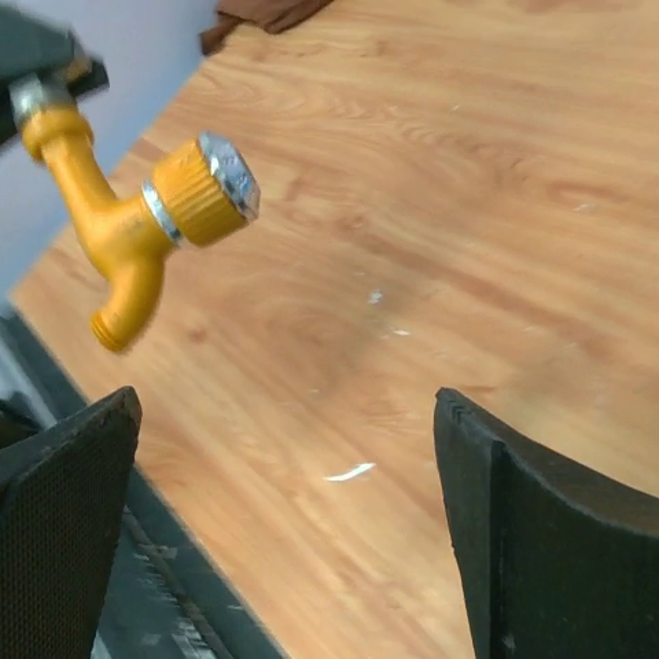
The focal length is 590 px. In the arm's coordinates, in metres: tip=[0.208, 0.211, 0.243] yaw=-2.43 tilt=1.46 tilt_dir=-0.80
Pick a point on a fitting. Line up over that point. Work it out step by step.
Fitting: pixel (194, 205)
Spot straight below the gripper: (500, 571)
Gap right in the picture ≈ -0.043 m
Gap up in the picture ≈ 0.090 m
Picture right, in the arm's axes = (cos(yaw), sin(yaw)) = (cos(-2.43), sin(-2.43)) = (-0.757, -0.653)
Picture up, in the arm's axes = (-sin(yaw), cos(yaw)) = (0.653, -0.757)
Move = gap right × picture right + gap up × picture up = -0.043 × (-0.757, -0.653) + 0.090 × (0.653, -0.757) = (0.091, -0.040) m
Goal = tip + move = (0.208, 0.211) + (0.091, -0.040) = (0.299, 0.171) m
Distance to move = √(0.091² + (-0.040)²) = 0.099 m
Already lined up (within 0.02 m)? 0.099 ≥ 0.02, so no
